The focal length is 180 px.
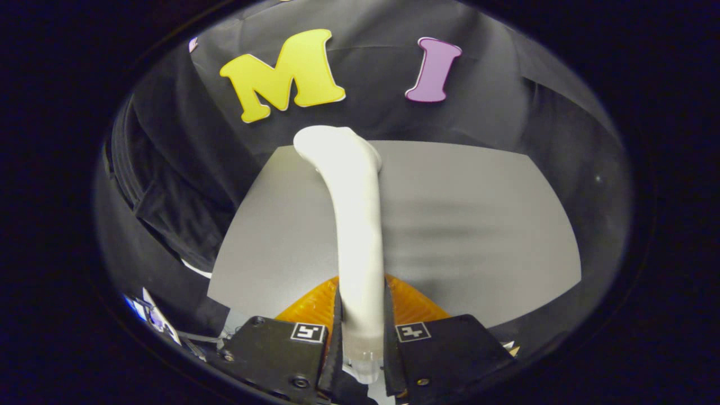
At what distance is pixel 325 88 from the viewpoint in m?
0.382

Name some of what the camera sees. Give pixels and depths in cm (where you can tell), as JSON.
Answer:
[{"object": "white steamer", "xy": [357, 225]}, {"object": "grey cloth", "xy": [478, 225], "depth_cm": 18.9}, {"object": "dark black drape", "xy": [169, 214]}]

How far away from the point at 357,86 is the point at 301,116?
0.618ft

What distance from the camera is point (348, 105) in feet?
1.466

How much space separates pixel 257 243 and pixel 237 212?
81 mm

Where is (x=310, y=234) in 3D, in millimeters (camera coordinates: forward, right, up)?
(198, -61, -31)

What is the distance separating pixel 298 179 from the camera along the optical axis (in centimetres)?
26.0

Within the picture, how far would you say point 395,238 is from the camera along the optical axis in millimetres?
188

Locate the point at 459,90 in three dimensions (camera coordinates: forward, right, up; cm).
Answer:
(40.4, 29.9, 43.2)

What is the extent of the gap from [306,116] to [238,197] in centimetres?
36.9

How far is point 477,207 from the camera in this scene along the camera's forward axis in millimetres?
205

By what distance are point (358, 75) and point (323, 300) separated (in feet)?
1.784

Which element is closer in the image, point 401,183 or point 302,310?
point 302,310

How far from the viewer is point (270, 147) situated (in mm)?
525

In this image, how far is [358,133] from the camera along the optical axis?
21.40 inches

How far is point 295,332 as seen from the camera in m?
0.059

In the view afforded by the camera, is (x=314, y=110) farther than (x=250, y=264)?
Yes

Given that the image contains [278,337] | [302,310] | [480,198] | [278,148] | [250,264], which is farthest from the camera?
[278,148]
